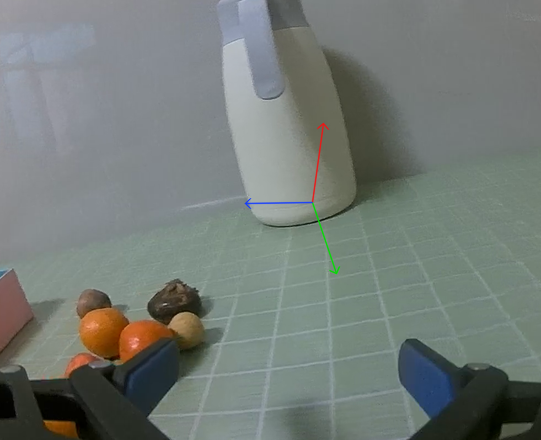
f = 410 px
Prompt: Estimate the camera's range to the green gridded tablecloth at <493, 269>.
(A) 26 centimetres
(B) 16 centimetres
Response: (A)

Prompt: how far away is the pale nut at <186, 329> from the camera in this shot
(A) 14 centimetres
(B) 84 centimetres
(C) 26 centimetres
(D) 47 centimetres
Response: (C)

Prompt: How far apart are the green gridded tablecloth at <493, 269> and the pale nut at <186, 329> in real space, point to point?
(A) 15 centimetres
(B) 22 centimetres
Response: (B)

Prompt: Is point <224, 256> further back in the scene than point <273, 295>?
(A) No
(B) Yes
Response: (B)

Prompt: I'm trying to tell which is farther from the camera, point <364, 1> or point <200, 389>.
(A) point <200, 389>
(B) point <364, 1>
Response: (B)

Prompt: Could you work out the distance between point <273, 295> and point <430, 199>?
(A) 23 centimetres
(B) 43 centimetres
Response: (A)

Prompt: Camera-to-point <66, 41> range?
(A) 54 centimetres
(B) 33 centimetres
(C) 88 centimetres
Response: (A)

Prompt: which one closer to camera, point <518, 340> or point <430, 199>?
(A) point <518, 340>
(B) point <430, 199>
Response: (A)

